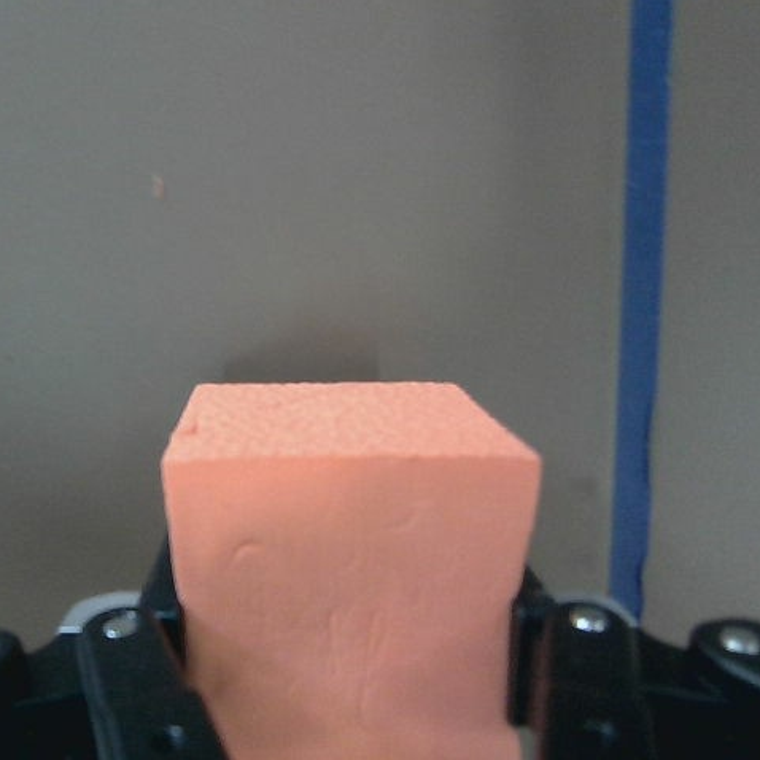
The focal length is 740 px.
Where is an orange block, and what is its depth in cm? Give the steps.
Pixel: (352, 520)
Opposite edges: (175, 571), (520, 571)
Apparent size = 520 − 175 = 345 px
Physical size ≈ 5.6 cm
Depth = focal length × physical size / apparent size = 740 × 5.6 / 345 = 12.0 cm
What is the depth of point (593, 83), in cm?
17.4
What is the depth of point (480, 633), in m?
0.106
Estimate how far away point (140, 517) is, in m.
0.192
